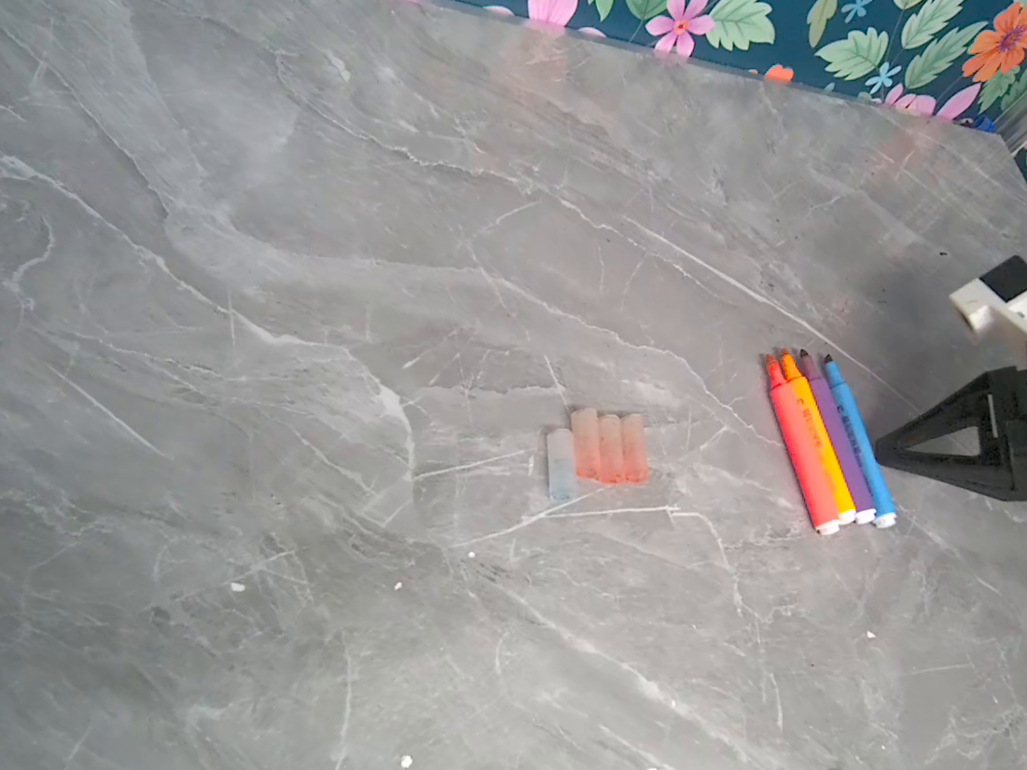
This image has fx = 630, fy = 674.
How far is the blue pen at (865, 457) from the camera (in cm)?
42.4
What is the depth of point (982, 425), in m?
0.384
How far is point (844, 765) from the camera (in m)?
0.352
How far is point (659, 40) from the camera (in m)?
0.572
